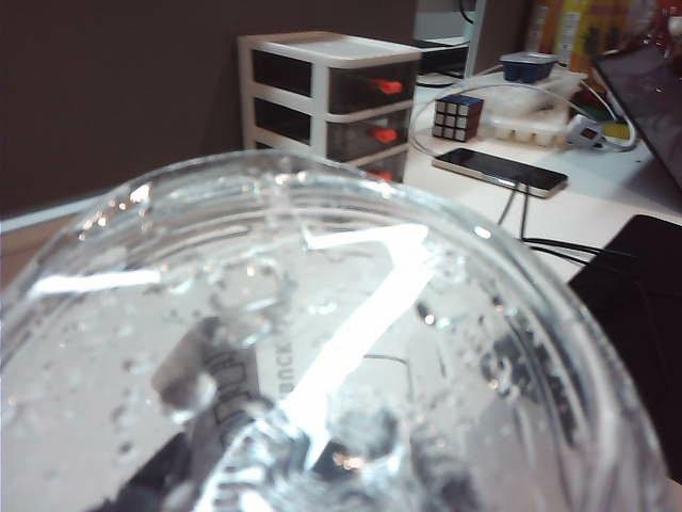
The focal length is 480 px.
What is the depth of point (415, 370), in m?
0.220
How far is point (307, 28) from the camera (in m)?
0.591
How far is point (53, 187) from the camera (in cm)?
46.2
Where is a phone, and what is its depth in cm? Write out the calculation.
Location: (493, 170)
Endpoints: (441, 155), (562, 188)
Size in the image = sqrt((562 - 441)^2 + (188 - 155)^2) = 125 px
Real size: about 16.2 cm
Depth = focal length * real size / size in the image = 480 * 16.2 / 125 = 62.2 cm
